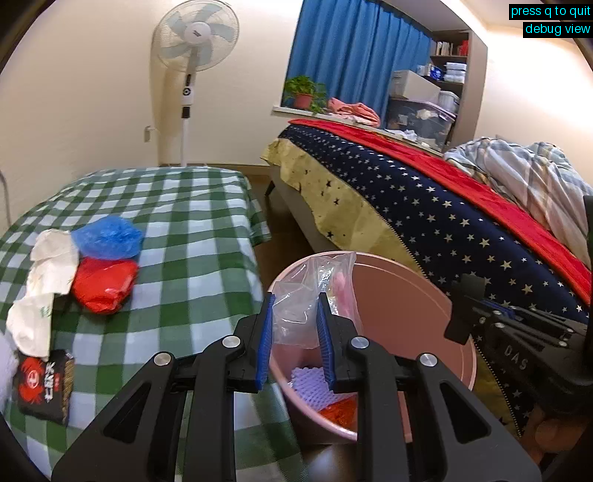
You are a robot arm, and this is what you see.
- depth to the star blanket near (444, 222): 26cm
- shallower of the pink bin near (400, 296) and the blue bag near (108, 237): the blue bag
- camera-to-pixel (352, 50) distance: 162cm
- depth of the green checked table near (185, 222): 28cm
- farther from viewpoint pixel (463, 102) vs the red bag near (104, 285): pixel (463, 102)
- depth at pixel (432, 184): 30cm
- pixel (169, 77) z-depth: 97cm
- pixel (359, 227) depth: 42cm
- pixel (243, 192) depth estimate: 39cm
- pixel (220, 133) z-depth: 129cm
